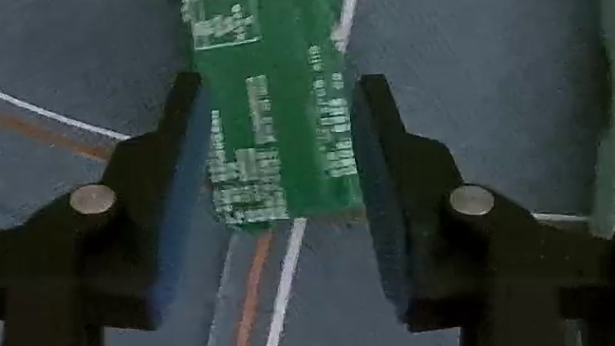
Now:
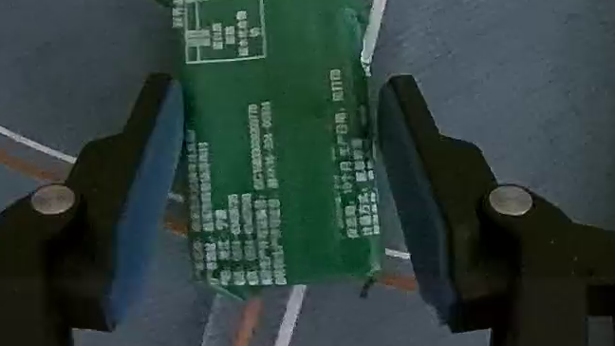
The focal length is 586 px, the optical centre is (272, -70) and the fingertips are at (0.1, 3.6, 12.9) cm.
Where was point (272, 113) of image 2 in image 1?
[266, 83]
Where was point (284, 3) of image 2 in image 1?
out of view
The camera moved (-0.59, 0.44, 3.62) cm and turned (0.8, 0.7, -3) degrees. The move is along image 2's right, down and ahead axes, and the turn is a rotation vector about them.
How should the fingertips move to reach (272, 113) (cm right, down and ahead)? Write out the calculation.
Same point in image 1: (266, 83)
Lens distortion: too large to triangulate
Depth ~ 12.7 cm
Right of the camera = (x - centre x) * depth / focal length = (272 - 272) * 12.7 / 586 = 0.0 cm
Down from the camera = (y - centre y) * depth / focal length = (113 - (-70)) * 12.7 / 586 = 4.0 cm
Offset = (right, down, depth) - fingertips = (0.0, 4.0, 12.7) - (0.1, 3.6, 12.9) = (-0.1, 0.4, -0.2) cm
Between the fingers? yes
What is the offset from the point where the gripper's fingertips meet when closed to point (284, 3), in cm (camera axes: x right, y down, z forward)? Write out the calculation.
Same point in image 1: out of view, so can't triangulate
Depth ~ 13.5 cm
Right of the camera = (x - centre x) * depth / focal length = (284 - 272) * 13.5 / 586 = 0.3 cm
Down from the camera = (y - centre y) * depth / focal length = (3 - (-70)) * 13.5 / 586 = 1.7 cm
Offset = (right, down, depth) - fingertips = (0.3, 1.7, 13.5) - (0.1, 3.6, 12.9) = (0.2, -1.9, 0.6) cm
Between the fingers? maybe
